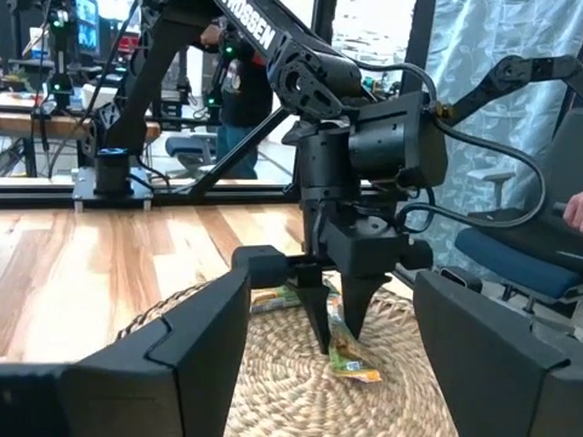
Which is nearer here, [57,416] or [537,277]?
[57,416]

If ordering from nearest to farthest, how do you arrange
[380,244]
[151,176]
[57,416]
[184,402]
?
[57,416] < [184,402] < [380,244] < [151,176]

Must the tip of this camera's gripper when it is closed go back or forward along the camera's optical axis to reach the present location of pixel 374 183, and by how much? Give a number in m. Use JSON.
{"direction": "forward", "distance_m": 0.227}

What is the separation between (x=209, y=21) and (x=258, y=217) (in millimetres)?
360

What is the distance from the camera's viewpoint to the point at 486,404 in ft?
0.236

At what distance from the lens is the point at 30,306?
1.360 ft

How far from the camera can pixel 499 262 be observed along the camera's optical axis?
5.832ft

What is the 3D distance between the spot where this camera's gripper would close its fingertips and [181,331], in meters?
0.052

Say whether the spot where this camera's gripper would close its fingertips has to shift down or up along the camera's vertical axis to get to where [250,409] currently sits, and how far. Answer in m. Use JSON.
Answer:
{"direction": "down", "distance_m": 0.132}

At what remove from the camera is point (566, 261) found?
156.0 cm

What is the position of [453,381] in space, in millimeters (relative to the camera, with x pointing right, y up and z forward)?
(35, -36, 84)

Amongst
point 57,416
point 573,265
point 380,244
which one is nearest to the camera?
point 57,416

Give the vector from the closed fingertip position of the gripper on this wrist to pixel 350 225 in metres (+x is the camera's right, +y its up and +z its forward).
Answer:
(0.037, 0.014, 0.228)

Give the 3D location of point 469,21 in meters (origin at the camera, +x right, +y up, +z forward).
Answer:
(1.268, 1.406, 2.745)

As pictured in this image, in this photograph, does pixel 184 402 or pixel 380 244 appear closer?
pixel 184 402

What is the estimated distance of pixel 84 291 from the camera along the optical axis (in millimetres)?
452

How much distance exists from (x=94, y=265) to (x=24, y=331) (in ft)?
0.471

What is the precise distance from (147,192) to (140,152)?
0.074 m

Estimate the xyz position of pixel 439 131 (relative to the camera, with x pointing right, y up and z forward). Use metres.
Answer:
(0.124, 0.073, 0.327)

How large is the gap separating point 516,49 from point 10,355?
296.5 cm

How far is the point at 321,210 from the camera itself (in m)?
0.347

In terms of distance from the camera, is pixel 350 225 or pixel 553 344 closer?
pixel 553 344

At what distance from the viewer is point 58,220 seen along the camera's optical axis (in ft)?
2.081

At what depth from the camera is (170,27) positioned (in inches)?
19.82

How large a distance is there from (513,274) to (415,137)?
5.596ft

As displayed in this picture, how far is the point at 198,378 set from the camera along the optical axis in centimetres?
6.7

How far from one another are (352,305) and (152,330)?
30.6 centimetres
